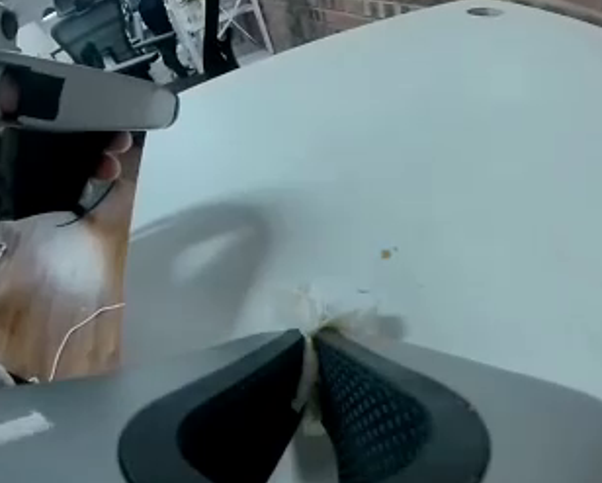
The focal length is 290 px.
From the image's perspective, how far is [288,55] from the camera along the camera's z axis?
1.139 feet

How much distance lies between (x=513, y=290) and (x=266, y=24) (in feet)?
8.019

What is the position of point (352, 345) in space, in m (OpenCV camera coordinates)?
(0.017, 0.035, 0.098)

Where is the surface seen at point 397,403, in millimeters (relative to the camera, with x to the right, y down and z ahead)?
(24, 42, 70)

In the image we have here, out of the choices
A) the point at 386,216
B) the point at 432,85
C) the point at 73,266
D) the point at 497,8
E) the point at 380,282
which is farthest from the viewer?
the point at 73,266

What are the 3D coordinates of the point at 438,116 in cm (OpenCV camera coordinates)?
(10.3, -9.0, 19.1)

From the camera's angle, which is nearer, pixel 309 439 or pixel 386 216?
pixel 309 439

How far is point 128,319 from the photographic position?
0.505ft

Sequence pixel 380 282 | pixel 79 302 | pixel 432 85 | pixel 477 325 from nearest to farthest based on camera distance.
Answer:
pixel 477 325 < pixel 380 282 < pixel 432 85 < pixel 79 302

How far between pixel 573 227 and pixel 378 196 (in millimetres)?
106

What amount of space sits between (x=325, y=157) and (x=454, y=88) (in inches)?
5.24

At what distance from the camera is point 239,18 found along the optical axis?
194.4cm

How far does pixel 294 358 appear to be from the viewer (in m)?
0.106

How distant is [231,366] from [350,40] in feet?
1.325

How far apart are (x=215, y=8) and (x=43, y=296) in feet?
5.525

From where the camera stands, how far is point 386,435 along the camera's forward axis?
0.074m

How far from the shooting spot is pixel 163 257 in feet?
0.579

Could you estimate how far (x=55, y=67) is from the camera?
3.50 inches

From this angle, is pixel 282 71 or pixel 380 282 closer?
pixel 380 282

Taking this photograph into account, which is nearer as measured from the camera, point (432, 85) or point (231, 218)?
point (231, 218)

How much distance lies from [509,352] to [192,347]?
0.447ft

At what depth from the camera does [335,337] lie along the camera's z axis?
0.106 m

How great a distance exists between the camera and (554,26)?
0.242 metres
